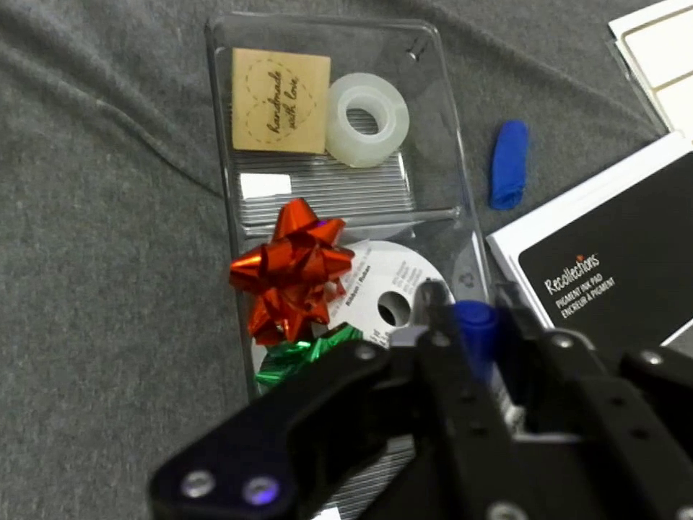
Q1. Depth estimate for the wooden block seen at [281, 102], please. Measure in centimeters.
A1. 28.6

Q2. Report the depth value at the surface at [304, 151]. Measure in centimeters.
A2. 29.8

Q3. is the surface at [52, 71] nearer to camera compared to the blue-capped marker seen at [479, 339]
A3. No

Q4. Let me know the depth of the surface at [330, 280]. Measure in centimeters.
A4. 25.1

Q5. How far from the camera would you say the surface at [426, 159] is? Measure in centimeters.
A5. 33.6

